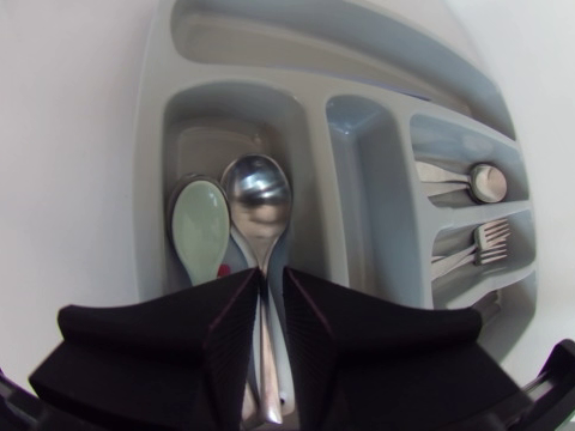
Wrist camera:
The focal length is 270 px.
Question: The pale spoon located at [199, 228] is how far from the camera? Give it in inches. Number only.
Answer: 4.1

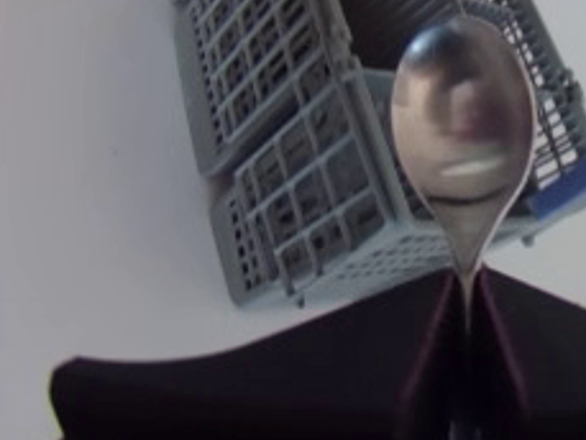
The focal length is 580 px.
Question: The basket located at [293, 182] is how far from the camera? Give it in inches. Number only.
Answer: 7.9

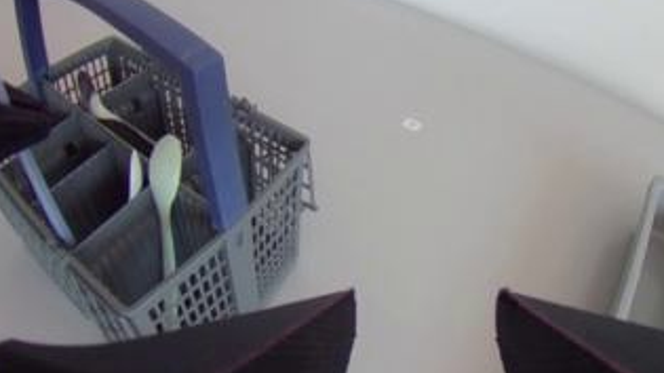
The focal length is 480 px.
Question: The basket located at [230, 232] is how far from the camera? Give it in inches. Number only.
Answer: 9.3

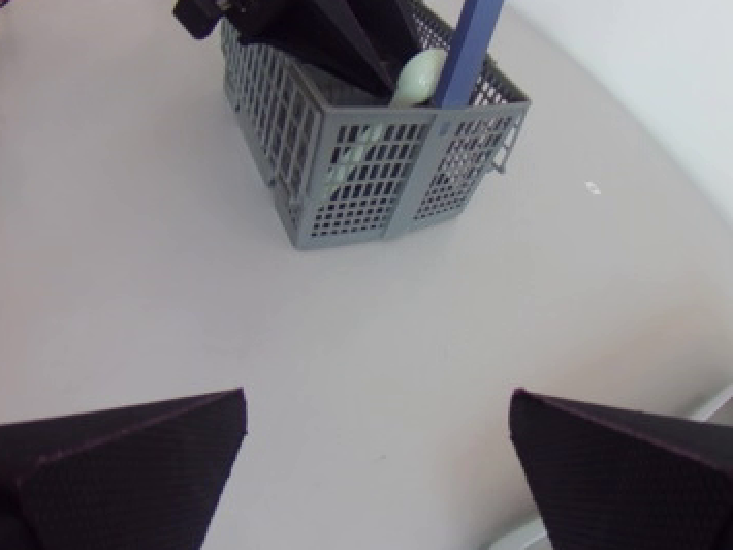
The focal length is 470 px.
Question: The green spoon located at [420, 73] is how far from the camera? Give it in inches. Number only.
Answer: 9.2

